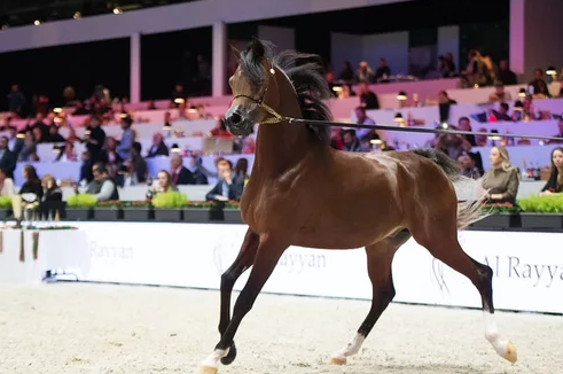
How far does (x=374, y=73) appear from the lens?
23.0m

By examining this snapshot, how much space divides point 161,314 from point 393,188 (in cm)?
401

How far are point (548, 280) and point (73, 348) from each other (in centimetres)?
514

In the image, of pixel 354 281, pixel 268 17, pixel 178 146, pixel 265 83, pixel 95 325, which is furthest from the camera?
pixel 268 17

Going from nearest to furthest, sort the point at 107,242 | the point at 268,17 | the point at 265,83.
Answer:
the point at 265,83, the point at 107,242, the point at 268,17

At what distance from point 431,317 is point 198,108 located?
38.7ft

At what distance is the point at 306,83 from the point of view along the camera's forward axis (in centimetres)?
800

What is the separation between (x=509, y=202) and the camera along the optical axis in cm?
1211

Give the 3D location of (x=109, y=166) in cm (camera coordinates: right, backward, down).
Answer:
(-321, -1918, -37)

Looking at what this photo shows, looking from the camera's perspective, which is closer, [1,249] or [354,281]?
[354,281]

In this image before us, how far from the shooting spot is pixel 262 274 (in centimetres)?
727

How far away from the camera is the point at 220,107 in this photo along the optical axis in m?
22.5

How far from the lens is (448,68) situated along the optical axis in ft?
70.6

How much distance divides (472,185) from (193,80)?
2090 centimetres

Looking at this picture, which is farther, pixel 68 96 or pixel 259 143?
pixel 68 96

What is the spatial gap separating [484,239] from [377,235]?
3.87 meters

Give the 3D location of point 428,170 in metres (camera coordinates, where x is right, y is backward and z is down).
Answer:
(1.19, -8.35, -0.13)

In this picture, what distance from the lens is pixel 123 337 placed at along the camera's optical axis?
923cm

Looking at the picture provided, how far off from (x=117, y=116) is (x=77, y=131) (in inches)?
41.1

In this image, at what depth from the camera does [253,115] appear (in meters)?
7.24

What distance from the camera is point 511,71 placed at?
1929 cm

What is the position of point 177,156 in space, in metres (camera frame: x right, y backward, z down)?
(-1.78, -17.54, -0.52)

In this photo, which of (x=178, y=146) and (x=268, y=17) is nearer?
(x=178, y=146)
